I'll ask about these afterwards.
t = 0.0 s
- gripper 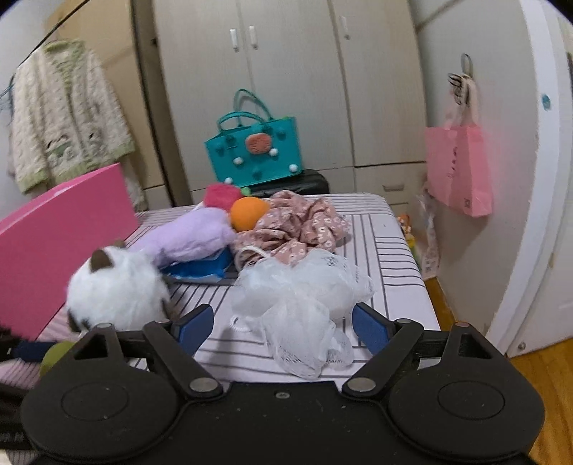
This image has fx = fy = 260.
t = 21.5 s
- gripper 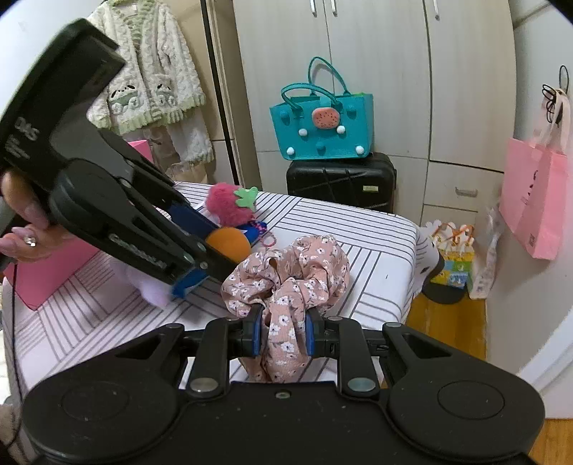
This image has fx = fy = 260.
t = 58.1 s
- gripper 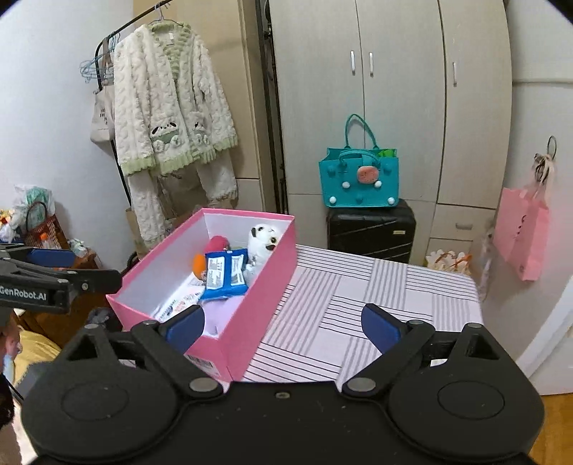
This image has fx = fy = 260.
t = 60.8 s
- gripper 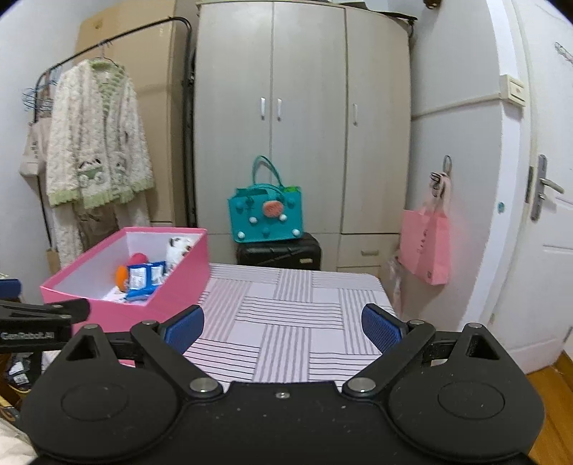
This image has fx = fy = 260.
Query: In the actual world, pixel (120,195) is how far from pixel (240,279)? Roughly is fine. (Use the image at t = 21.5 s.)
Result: The distance is about 3 inches.
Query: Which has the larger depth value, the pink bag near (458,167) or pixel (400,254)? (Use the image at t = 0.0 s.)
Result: Probably the pink bag near (458,167).
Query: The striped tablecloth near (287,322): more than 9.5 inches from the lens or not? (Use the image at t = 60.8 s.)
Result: Yes
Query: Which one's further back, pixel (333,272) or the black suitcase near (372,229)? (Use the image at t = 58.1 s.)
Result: That's the black suitcase near (372,229).
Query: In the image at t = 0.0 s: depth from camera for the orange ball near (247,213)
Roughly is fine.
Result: Roughly 9 inches from the viewpoint.
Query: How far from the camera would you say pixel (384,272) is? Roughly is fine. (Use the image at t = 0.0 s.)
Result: Somewhere near 8 inches.
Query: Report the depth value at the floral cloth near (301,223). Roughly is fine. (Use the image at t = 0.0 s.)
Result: About 9 inches.
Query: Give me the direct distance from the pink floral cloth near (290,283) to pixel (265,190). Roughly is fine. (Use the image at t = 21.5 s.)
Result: My estimate is 42 inches.
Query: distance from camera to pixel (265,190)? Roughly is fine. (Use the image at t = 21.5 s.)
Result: Looks like 46 inches.
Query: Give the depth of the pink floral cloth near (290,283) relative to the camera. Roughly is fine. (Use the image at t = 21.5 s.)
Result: Depth: 5 inches.
